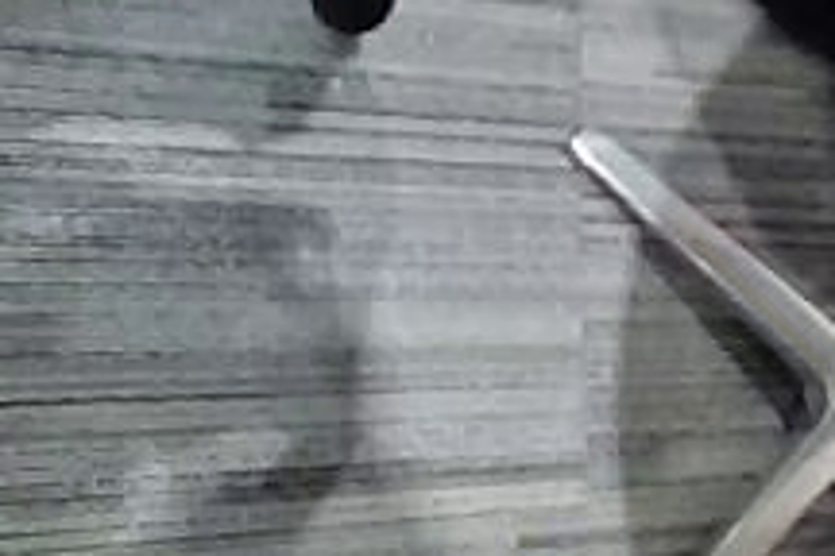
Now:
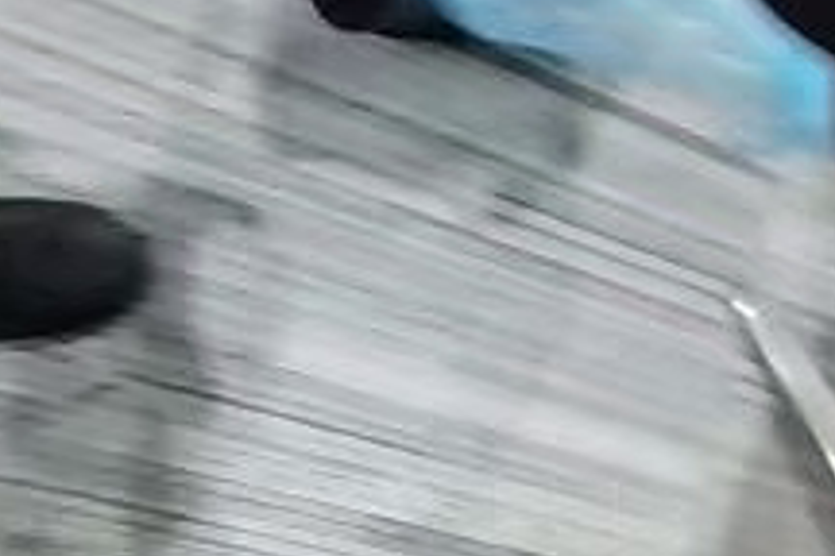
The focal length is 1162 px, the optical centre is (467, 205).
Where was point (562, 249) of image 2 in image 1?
[362, 142]
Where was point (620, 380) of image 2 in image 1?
[462, 258]
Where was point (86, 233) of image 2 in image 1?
out of view
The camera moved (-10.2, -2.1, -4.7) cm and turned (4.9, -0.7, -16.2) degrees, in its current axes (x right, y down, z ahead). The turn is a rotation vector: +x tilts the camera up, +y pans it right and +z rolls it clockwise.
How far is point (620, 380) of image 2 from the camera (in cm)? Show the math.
Same point in image 1: (462, 258)
Lens distortion: small
Corrected for the turn = (462, 258) rotated by (-4.9, 0.7, 16.2) degrees = (447, 355)
Shift in x = 447 − 620 = -173 px
Pixels from centre = 447 − 467 = -20 px
Depth = (focal length × move right − pixels from centre × move ahead) ÷ shift = (1162 × (-10.2) − (-20) × (-4.7)) ÷ (-173) = (-11852.4 − 94) ÷ (-173) = -11946.4 ÷ (-173) = 69.1 cm
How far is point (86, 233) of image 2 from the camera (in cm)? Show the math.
Same point in image 1: out of view, so can't triangulate
Depth by eye ≈ 54.6 cm
